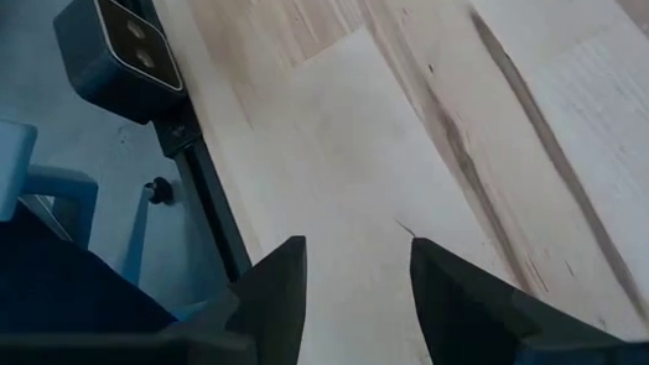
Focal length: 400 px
Q: what depth is the spot at pixel [499, 20] at
Answer in metres.
A: 0.171
Q: Say whether the spot at pixel [69, 98] is located less than 0.7 metres from the camera that shot this. Write 1 for yes and 0 for no.
A: 0
Q: In this picture, how far from the camera is the spot at pixel [120, 84], in metres?
A: 0.175
